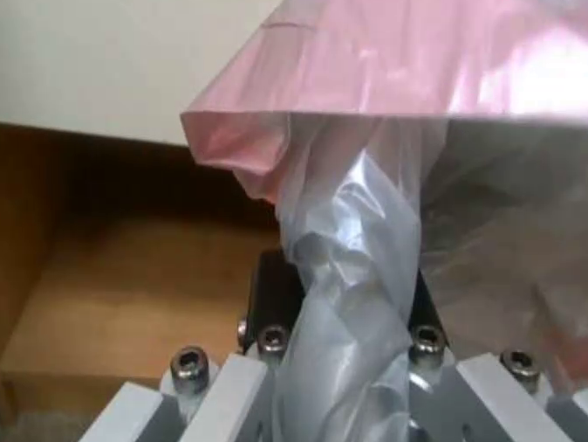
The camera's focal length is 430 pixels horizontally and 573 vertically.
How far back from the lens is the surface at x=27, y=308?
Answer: Maybe 0.456 m.
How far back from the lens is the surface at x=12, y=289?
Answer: Maybe 0.428 m.
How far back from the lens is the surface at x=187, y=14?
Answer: Maybe 0.252 m.
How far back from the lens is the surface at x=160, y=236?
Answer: Maybe 0.559 m.
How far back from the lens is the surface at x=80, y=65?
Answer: Maybe 0.263 m.
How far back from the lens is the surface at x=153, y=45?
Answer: Maybe 0.260 m.
